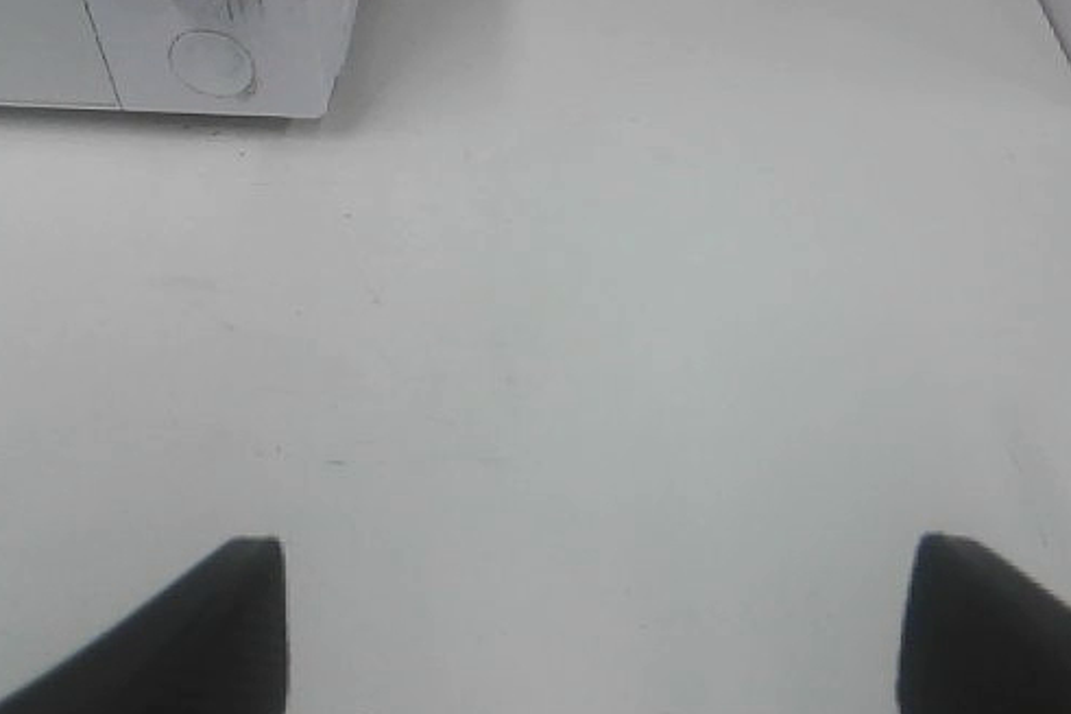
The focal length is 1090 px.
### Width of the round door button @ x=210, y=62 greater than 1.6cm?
Yes

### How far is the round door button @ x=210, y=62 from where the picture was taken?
48.0cm

